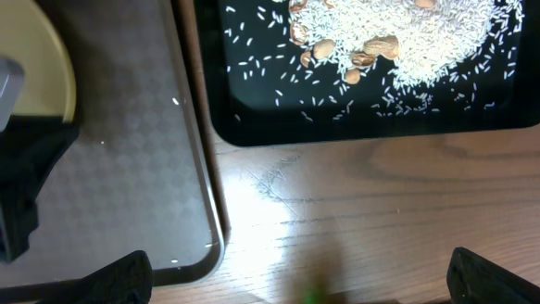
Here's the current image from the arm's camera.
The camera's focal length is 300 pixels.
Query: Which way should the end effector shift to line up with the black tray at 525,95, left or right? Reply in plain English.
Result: The black tray at 525,95 lies to the gripper's right.
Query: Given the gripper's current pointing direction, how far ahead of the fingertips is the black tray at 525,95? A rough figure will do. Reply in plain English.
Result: Along where the gripper points, the separation between its tips and the black tray at 525,95 is 191 mm.
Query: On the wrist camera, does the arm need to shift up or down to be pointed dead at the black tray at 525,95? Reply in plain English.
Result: The gripper, to aim squarely at the black tray at 525,95, must move in the image up.
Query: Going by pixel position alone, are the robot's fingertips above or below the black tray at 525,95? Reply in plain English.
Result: In the photo, the robot's fingertips are below the black tray at 525,95.
